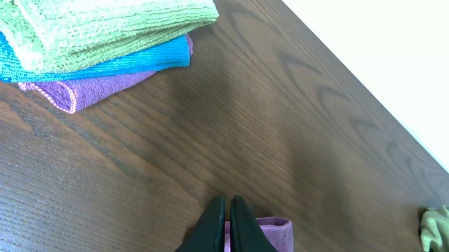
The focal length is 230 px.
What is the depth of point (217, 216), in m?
0.07
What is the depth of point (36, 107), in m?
0.18
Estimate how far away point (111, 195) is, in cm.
20.1
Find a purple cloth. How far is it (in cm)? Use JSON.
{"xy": [72, 94], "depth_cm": 16.5}
